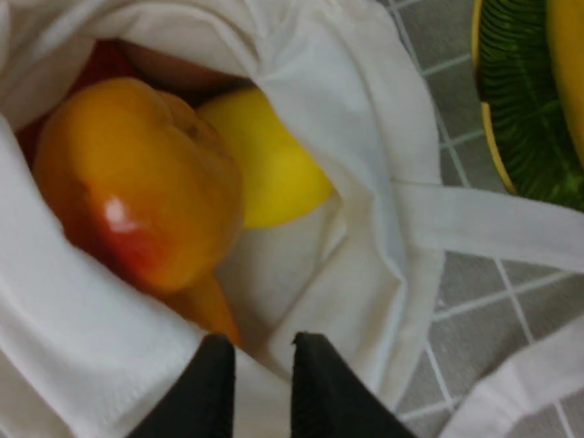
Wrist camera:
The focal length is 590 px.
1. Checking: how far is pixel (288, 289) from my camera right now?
29.7 cm
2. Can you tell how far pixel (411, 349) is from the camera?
24.2 cm
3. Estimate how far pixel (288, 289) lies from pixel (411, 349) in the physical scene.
7.7 cm
